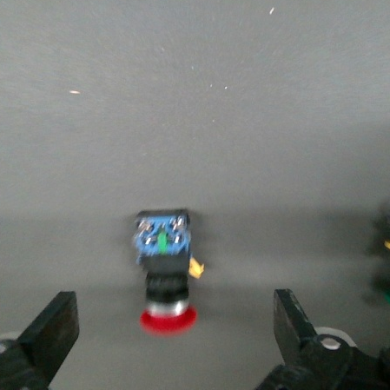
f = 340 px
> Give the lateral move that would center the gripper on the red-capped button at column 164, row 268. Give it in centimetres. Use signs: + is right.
-1.1
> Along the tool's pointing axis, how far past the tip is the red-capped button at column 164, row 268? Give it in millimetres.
52
